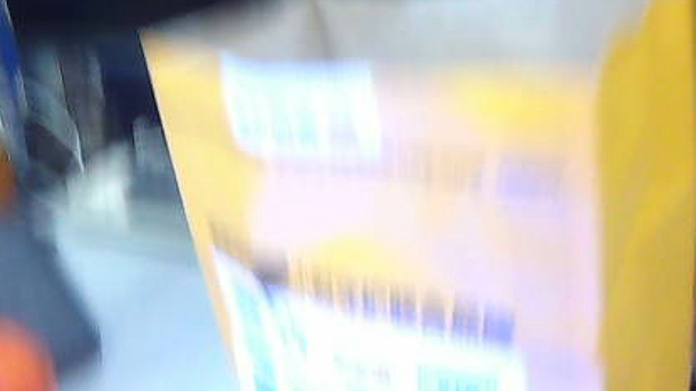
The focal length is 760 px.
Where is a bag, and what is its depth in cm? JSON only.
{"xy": [438, 155], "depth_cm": 18.6}
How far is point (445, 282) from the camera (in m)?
0.20
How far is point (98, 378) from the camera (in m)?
0.52
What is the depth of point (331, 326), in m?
0.23
